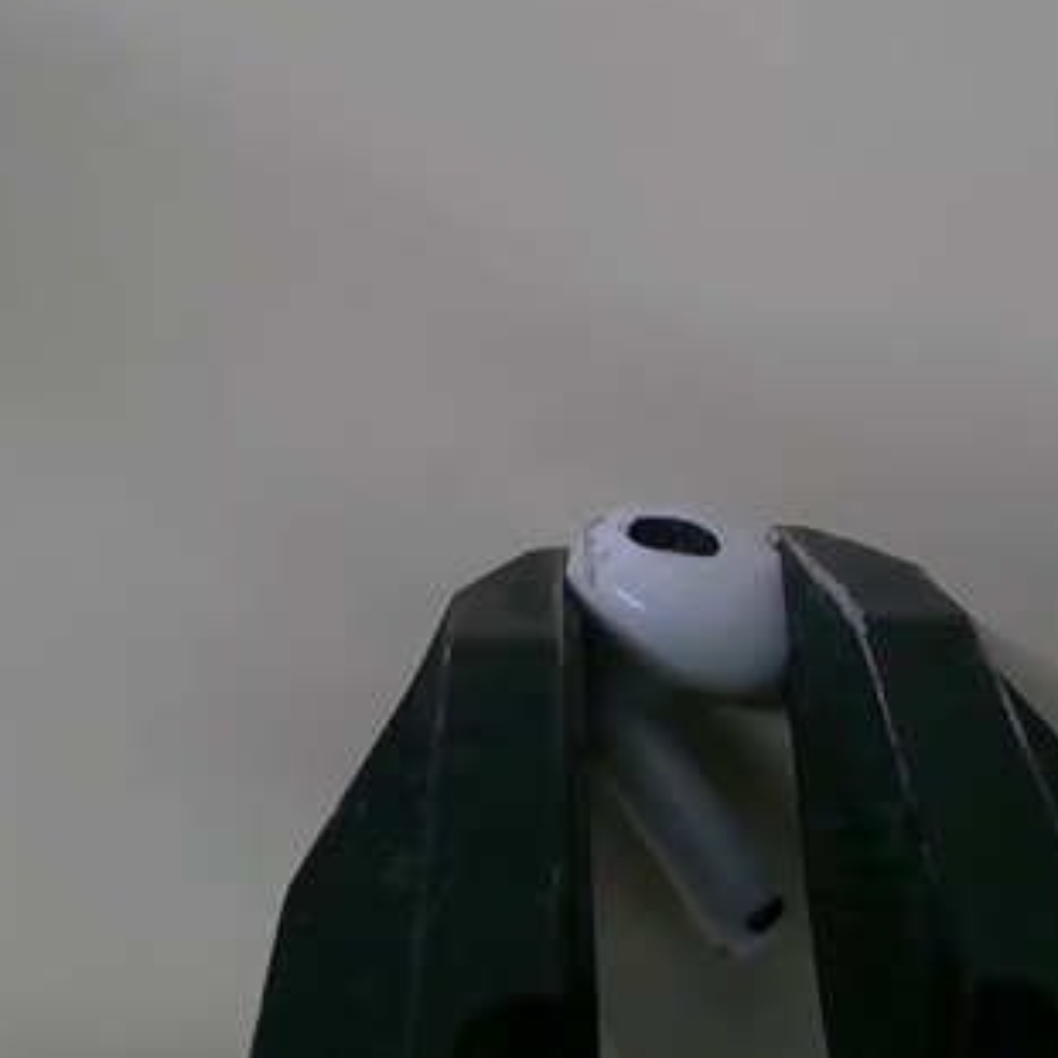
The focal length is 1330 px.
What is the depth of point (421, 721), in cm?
7.3
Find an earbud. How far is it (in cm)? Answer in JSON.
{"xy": [680, 592], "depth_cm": 9.0}
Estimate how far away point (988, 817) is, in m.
0.07
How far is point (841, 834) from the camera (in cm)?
7.5
